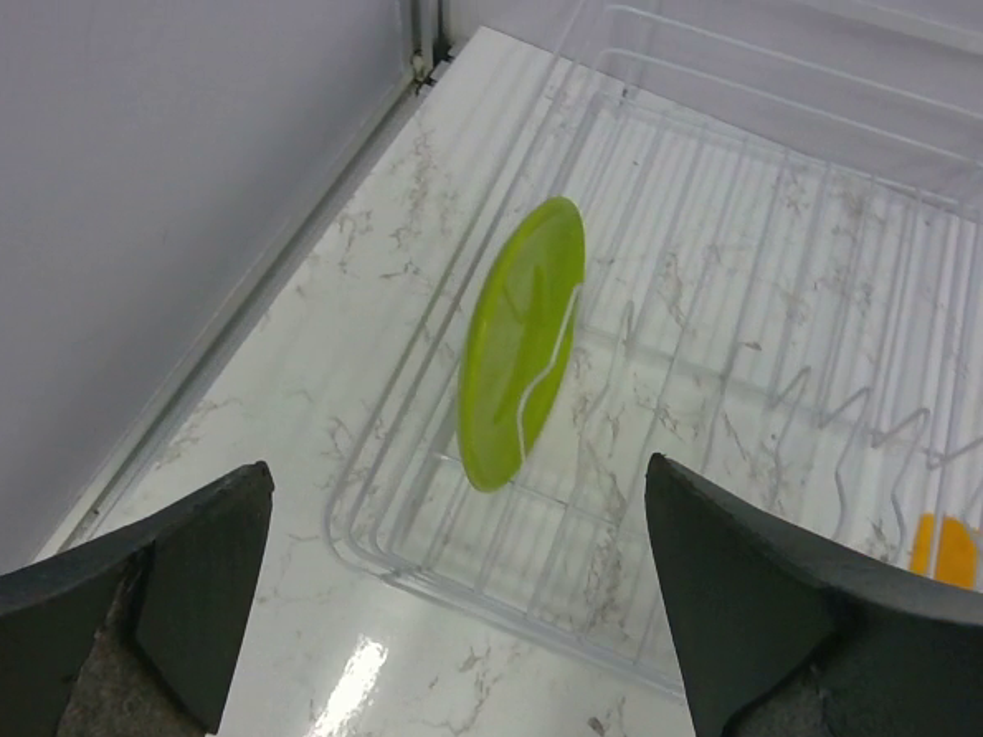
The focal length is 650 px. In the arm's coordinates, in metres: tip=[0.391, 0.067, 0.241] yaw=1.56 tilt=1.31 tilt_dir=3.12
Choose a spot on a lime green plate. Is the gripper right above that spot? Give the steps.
Lime green plate: at (526, 304)
Spot straight below the gripper: (453, 603)
Offset right in the image ≈ 0.034 m
Offset up in the image ≈ 0.120 m
Image right, in the arm's axes = (cos(yaw), sin(yaw)) = (cos(1.56), sin(1.56)) = (0.011, 1.000)
Image up, in the arm's axes = (-sin(yaw), cos(yaw)) = (-1.000, 0.011)
Move = offset right × image right + offset up × image up = 0.034 × (0.011, 1.000) + 0.120 × (-1.000, 0.011) = (-0.120, 0.035) m
Target = tip + move = (0.391, 0.067) + (-0.120, 0.035) = (0.271, 0.102) m
Distance to move = √((-0.120)² + 0.035²) = 0.125 m
Lined up (within 0.02 m)? 0.125 ≥ 0.02, so no
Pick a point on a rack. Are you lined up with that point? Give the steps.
Rack: at (778, 329)
Spot straight below the gripper: (453, 603)
Offset right in the image ≈ 0.214 m
Offset up in the image ≈ 0.169 m
Image right, in the arm's axes = (cos(yaw), sin(yaw)) = (cos(1.56), sin(1.56)) = (0.011, 1.000)
Image up, in the arm's axes = (-sin(yaw), cos(yaw)) = (-1.000, 0.011)
Move = offset right × image right + offset up × image up = 0.214 × (0.011, 1.000) + 0.169 × (-1.000, 0.011) = (-0.167, 0.216) m
Target = tip + move = (0.391, 0.067) + (-0.167, 0.216) = (0.224, 0.283) m
Distance to move = √((-0.167)² + 0.216²) = 0.273 m
Lined up (within 0.02 m)? 0.273 ≥ 0.02, so no
